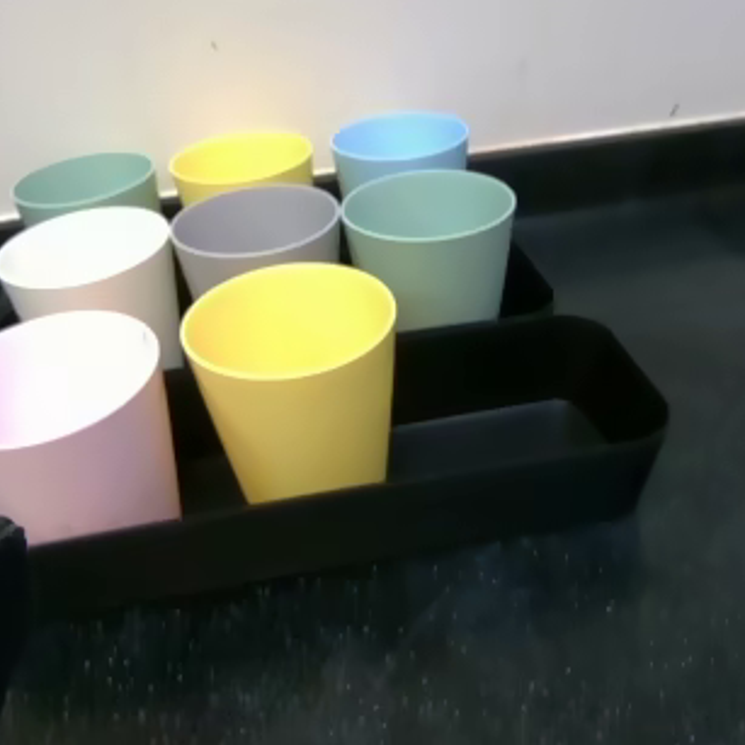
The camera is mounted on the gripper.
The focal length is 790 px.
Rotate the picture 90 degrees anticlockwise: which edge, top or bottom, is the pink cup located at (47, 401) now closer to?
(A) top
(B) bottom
B
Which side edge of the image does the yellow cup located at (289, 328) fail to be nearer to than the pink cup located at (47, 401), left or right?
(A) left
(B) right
A
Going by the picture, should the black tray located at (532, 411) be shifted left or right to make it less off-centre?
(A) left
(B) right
A
